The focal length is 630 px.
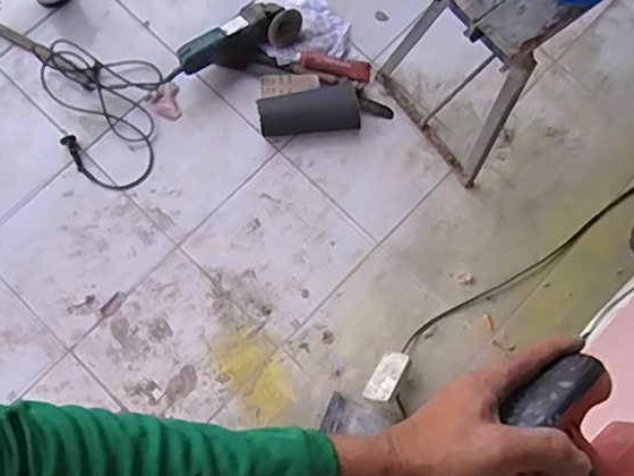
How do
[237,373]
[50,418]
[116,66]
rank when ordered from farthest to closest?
[116,66] → [237,373] → [50,418]

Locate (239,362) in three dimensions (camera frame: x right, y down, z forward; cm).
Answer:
(-16.3, 26.1, 132.0)

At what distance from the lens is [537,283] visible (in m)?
1.38

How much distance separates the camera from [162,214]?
139.2 cm

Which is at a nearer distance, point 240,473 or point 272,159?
point 240,473

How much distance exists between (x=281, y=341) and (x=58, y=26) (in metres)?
0.97

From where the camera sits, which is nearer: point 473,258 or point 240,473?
point 240,473

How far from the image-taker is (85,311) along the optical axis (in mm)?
1347

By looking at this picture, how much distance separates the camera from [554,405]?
0.41 meters

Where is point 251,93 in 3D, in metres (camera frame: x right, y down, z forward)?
(-0.148, -0.327, 1.422)

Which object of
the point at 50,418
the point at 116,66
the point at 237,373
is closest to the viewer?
the point at 50,418

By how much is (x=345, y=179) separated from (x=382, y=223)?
0.423 feet

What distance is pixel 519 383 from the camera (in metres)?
0.43

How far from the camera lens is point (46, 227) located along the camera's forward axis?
55.19 inches

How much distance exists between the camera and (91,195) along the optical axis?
55.84 inches

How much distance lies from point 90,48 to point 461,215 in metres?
0.99

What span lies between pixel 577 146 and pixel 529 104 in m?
0.15

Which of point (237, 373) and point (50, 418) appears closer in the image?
point (50, 418)

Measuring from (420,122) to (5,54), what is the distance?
1011 mm

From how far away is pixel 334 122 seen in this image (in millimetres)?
1428

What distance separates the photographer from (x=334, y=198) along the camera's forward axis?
1404 mm

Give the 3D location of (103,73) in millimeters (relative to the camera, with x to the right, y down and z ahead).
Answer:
(-503, -388, 1474)

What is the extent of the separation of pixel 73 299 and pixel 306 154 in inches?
23.70
